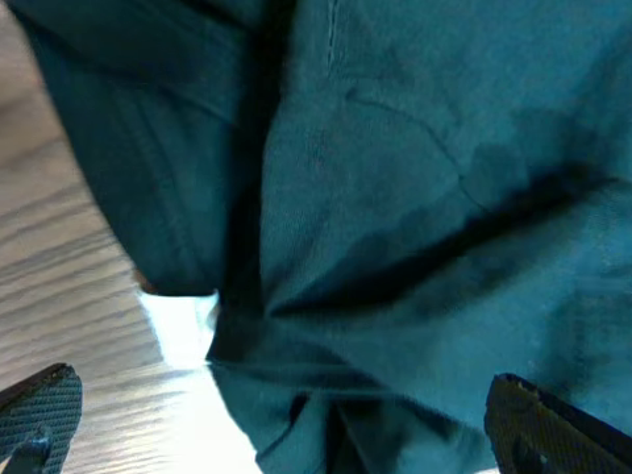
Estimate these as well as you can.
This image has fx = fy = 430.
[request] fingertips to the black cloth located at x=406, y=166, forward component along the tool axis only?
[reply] roughly 6.7 cm
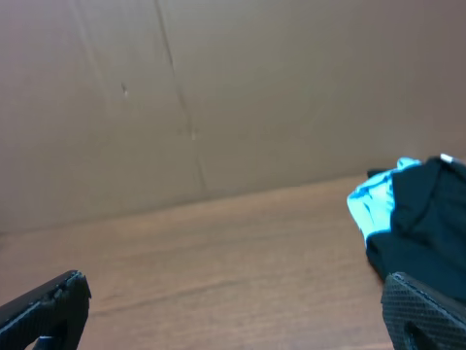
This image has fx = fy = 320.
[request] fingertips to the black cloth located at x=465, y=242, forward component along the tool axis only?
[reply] roughly 20.8 cm
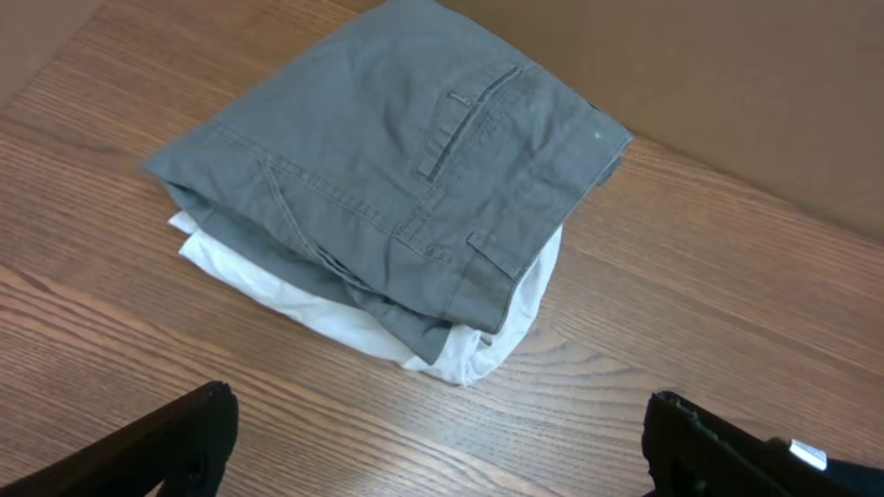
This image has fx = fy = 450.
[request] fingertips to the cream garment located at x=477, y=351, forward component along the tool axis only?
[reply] roughly 22.4 cm
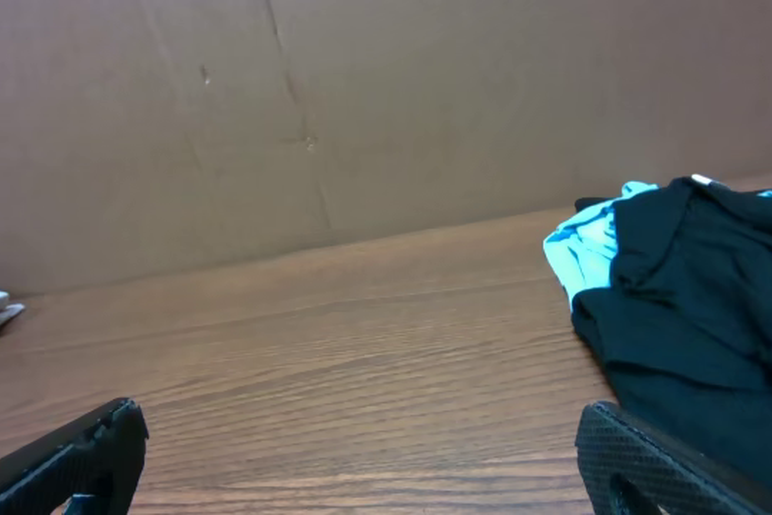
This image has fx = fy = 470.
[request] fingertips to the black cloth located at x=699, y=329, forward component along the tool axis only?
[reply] roughly 20.0 cm
